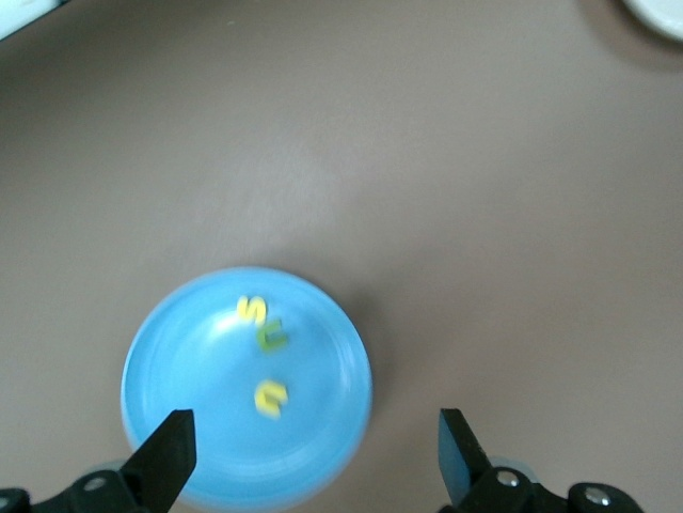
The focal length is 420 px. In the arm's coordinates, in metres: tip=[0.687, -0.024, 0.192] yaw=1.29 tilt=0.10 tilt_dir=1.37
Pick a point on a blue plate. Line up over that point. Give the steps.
Blue plate: at (250, 347)
Going straight down, the gripper lands at: (310, 317)
Error right in the picture ~ -0.051 m
Error up in the picture ~ -0.024 m
Picture right, in the arm's axes = (cos(yaw), sin(yaw)) = (cos(1.29), sin(1.29)) = (0.277, 0.961)
Picture up, in the arm's axes = (-sin(yaw), cos(yaw)) = (-0.961, 0.277)
Move = error right * picture right + error up * picture up = -0.051 * (0.277, 0.961) + (-0.024) * (-0.961, 0.277) = (0.009, -0.056) m
Target = tip + move = (0.687, -0.024) + (0.009, -0.056) = (0.696, -0.080) m
Distance to move = sqrt(0.009**2 + (-0.056)**2) = 0.057 m
Lined up before moving (within 0.02 m)? 0.057 >= 0.02, so no
